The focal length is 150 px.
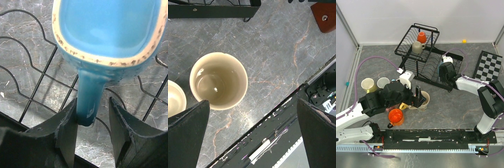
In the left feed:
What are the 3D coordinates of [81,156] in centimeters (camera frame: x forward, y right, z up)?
(20.1, -0.3, -9.6)

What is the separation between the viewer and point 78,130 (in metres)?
0.201

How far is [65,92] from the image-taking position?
7.89 inches

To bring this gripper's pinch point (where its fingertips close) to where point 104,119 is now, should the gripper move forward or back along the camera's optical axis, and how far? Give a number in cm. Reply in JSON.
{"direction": "forward", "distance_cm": 4.5}

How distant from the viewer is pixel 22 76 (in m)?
0.209

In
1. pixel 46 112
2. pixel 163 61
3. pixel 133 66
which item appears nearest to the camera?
pixel 133 66

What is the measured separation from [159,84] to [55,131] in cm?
15.6

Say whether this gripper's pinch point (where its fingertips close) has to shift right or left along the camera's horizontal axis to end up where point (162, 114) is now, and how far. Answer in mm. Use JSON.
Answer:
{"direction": "right", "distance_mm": 89}

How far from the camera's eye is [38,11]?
20.3 cm

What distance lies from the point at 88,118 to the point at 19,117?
139mm

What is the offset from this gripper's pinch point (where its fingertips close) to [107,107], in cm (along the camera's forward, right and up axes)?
(4.5, 2.1, -1.4)

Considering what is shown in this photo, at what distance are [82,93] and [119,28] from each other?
0.043 m

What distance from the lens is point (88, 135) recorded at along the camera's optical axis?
19.9cm

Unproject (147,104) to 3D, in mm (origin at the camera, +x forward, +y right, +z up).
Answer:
(186, 80, -26)

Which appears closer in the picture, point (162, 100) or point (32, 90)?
point (162, 100)

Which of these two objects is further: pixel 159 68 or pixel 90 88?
pixel 159 68

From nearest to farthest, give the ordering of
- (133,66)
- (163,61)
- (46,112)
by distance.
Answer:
(133,66)
(163,61)
(46,112)

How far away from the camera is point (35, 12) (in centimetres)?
20.4

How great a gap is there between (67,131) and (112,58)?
5.0 cm

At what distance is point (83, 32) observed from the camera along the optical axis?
0.246 ft

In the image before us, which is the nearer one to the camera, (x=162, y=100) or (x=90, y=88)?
(x=90, y=88)

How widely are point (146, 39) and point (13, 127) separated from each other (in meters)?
0.162

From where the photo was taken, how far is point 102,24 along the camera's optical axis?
7.2cm

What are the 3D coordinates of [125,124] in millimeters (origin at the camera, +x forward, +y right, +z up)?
(81, 22, -22)

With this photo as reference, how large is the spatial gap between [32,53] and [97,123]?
0.125 metres

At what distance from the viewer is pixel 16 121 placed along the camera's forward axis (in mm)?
196

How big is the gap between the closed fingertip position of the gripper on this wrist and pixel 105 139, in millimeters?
74
